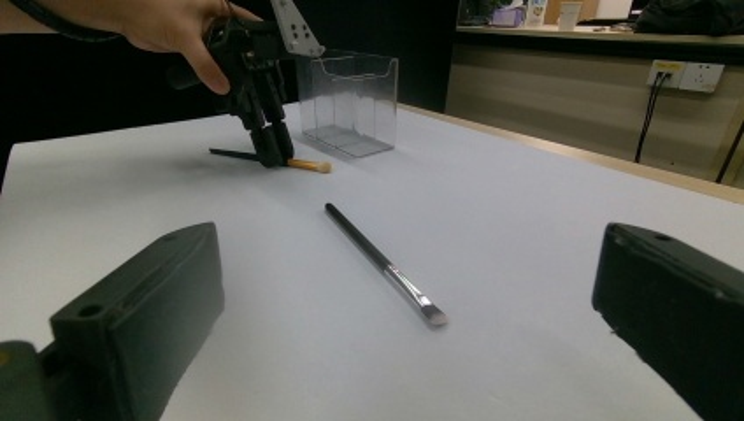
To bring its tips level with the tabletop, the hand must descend 9.2 cm.
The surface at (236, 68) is 10.2 cm above the tabletop.
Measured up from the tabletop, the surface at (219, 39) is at 12.5 cm.
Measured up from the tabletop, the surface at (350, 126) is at 3.5 cm.
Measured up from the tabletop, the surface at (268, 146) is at 2.5 cm.
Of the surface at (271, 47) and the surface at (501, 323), the surface at (271, 47) is higher.
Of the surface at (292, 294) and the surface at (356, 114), the surface at (356, 114) is higher.
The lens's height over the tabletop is 15.1 cm.
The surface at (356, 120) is 4.1 cm above the tabletop.
